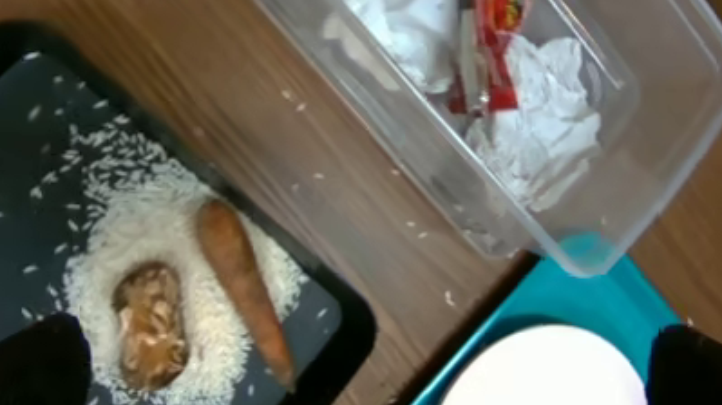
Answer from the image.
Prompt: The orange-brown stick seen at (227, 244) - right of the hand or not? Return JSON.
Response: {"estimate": false}

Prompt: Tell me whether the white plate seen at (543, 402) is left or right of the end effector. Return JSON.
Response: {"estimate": "right"}

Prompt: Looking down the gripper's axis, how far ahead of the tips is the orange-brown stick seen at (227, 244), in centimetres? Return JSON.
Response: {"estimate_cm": 19.7}

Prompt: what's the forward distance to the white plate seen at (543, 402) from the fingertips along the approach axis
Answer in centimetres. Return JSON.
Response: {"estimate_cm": 22.0}

